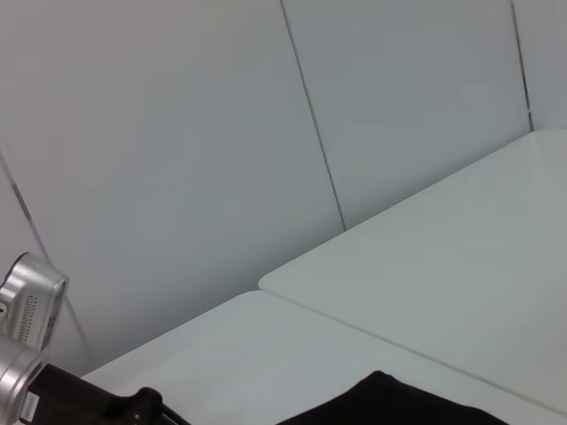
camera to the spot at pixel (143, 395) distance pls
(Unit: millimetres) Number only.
534
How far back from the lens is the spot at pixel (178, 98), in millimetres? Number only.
865
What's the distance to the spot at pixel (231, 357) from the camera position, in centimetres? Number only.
74
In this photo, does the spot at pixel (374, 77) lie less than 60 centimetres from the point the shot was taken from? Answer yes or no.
No.
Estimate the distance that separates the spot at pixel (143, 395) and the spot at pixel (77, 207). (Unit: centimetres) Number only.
36
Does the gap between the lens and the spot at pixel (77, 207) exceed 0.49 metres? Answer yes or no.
Yes.
